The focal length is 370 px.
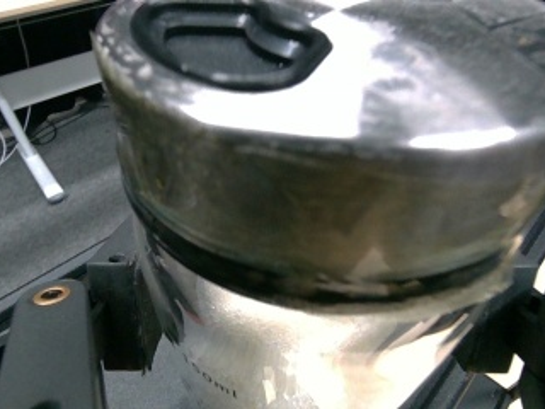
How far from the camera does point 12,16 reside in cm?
113.2

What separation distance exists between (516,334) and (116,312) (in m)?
0.08

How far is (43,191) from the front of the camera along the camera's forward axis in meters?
1.55

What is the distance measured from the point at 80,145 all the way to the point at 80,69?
0.37 m

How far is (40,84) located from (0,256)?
800 mm

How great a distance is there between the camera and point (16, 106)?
63.03 inches

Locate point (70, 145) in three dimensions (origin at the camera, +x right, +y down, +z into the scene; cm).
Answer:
(-102.3, -29.8, 182.8)

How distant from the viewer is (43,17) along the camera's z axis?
1.51 m

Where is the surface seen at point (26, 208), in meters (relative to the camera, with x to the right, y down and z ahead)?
(-1.032, 0.018, 1.504)

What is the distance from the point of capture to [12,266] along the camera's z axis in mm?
1298

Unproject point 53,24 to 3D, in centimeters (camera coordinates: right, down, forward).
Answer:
(-94.8, -77.8, 155.4)

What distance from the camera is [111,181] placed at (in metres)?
1.65

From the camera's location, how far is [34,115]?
1.83 m

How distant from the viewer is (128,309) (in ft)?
0.24

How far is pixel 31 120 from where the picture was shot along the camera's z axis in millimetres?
1825
